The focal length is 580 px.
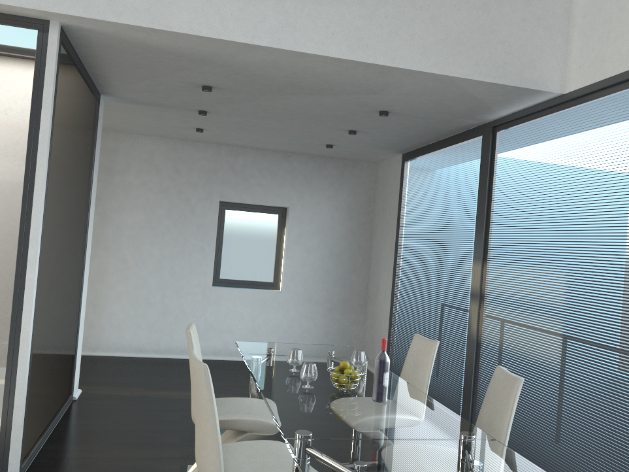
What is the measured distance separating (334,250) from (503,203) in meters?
3.31

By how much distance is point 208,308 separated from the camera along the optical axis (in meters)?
7.28

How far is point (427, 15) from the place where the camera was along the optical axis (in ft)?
12.3

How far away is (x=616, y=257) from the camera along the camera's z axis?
341 cm

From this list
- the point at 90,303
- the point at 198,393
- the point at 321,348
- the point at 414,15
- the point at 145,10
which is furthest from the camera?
the point at 90,303

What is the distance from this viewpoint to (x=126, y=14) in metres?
3.33

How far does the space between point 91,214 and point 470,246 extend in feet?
11.1

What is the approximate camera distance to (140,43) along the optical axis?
366 cm

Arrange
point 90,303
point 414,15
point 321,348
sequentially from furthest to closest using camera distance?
point 90,303 → point 321,348 → point 414,15

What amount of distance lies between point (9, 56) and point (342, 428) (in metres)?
2.77

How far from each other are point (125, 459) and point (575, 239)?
3309 mm

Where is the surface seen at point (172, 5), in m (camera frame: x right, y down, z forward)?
(-0.83, -1.35, 3.39)

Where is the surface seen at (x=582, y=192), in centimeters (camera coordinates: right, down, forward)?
(174, -28, 375)

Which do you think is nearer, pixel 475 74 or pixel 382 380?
pixel 382 380

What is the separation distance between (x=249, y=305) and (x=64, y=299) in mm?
3242

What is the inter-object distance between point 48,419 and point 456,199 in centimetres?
386

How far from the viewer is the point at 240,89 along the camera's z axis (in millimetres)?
4582

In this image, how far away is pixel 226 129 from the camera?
6.29 metres

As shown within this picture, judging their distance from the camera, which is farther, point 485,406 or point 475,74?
point 475,74

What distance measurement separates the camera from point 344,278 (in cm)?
768

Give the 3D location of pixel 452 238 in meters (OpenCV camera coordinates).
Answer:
(1.31, 0.03, 5.46)

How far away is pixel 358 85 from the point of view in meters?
4.18

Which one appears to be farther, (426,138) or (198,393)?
(426,138)
